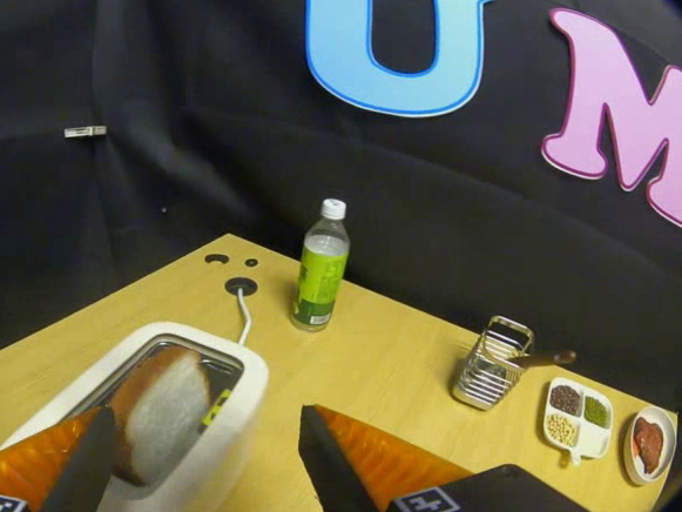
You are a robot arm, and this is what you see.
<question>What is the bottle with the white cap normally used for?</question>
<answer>Holding a drink</answer>
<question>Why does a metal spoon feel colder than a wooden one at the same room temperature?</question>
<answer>Metal conducts heat away from your hand faster than wood does.</answer>
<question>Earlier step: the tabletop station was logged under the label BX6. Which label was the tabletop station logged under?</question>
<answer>The tabletop station was logged under the label BX6.</answer>
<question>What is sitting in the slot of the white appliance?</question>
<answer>A piece of bread is in the slot of the white appliance.</answer>
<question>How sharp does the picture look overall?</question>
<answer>Slightly soft and grainy</answer>
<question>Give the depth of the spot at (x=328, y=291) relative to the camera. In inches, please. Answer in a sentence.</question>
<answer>The camera is 21.5 inches from the spot at (x=328, y=291).</answer>
